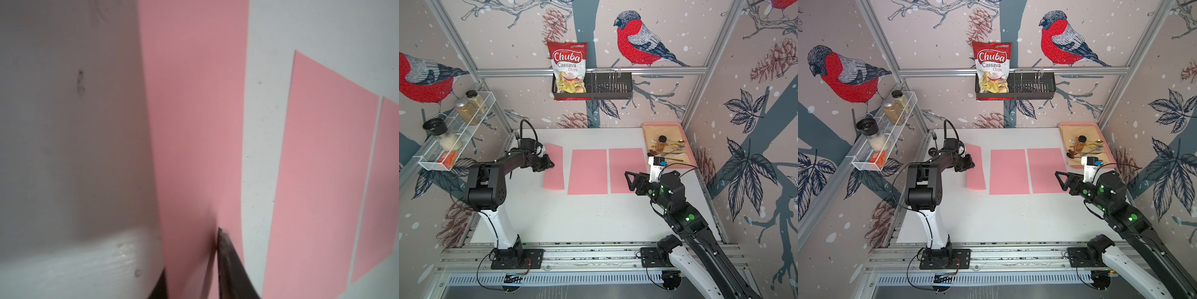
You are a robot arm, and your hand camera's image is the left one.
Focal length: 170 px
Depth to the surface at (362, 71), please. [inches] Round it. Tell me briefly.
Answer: The z-distance from the camera to the surface at (362, 71) is 8 inches.
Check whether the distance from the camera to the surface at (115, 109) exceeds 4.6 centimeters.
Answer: Yes
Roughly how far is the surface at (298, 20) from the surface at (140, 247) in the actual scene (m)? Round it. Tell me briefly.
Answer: Measured point to point, the surface at (298, 20) and the surface at (140, 247) are 0.21 meters apart.
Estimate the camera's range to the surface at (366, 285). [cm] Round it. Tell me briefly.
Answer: The z-distance from the camera to the surface at (366, 285) is 32 centimeters.
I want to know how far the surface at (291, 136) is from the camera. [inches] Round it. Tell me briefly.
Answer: The depth of the surface at (291, 136) is 6 inches.
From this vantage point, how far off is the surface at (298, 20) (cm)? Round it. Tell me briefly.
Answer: The surface at (298, 20) lies at roughly 14 centimeters from the camera.
